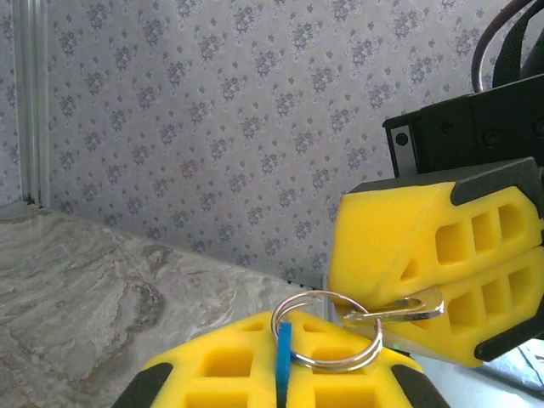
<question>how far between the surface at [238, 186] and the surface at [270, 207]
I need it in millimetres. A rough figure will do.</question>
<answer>I'd say 88 millimetres.</answer>
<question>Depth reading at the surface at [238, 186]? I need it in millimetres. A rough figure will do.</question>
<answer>Estimated at 756 millimetres.</answer>
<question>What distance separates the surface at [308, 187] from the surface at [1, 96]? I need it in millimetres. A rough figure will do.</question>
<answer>About 655 millimetres, straight-line.</answer>
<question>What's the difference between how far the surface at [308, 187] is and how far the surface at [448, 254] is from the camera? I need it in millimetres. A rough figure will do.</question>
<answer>Roughly 649 millimetres farther from the camera.</answer>
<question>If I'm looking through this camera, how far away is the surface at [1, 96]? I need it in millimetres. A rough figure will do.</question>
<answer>Depth: 667 millimetres.</answer>
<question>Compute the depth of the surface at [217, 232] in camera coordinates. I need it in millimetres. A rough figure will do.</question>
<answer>Depth: 805 millimetres.</answer>
